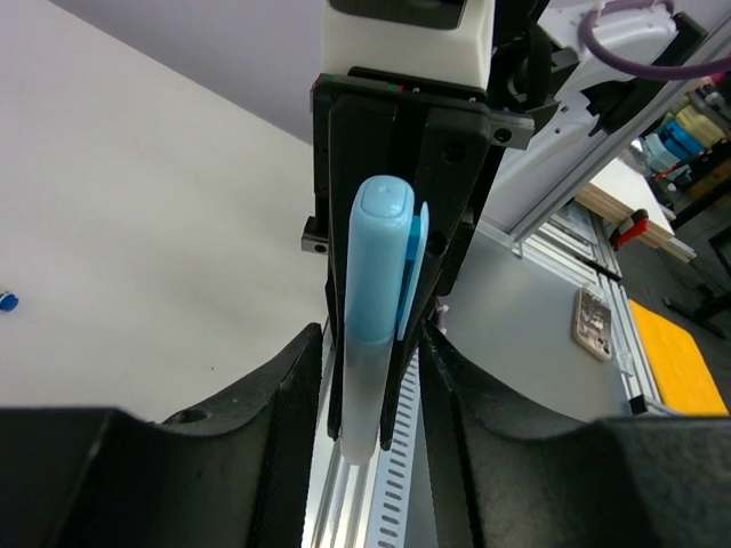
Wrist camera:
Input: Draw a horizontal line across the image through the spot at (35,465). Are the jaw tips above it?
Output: yes
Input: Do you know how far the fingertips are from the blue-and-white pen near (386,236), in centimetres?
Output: 5.7 cm
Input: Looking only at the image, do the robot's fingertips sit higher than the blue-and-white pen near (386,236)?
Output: no
